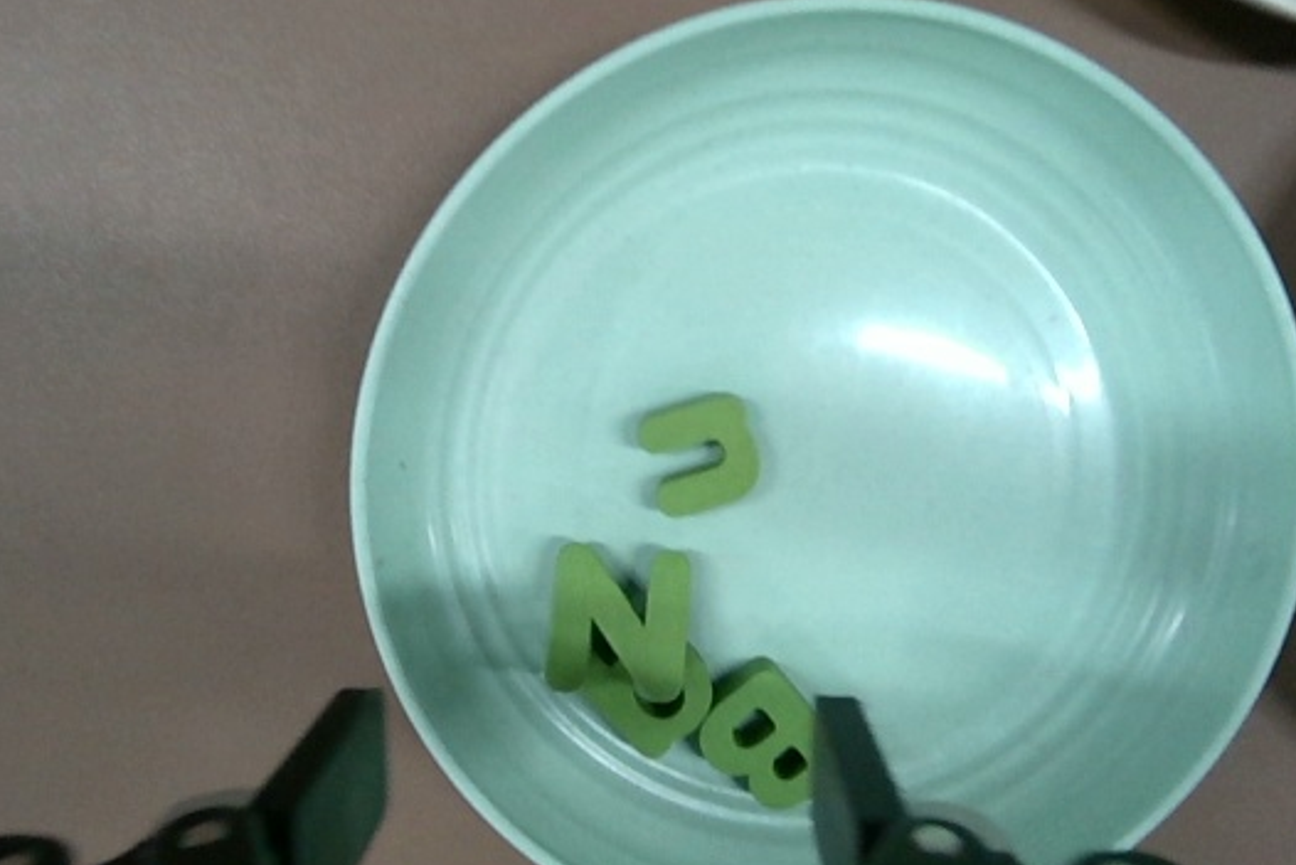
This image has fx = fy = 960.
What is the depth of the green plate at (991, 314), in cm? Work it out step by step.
Actual size ≈ 19.5 cm
Edge pixels: (364, 590), (1294, 329)
Size in pixels = √((1294 − 364)² + (590 − 329)²) = 966 px
Distance from the camera = focal length × actual size / size in pixels = 960 × 19.5 / 966 = 19.4 cm
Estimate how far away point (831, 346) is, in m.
0.213
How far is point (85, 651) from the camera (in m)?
0.215
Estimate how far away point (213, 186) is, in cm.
20.7
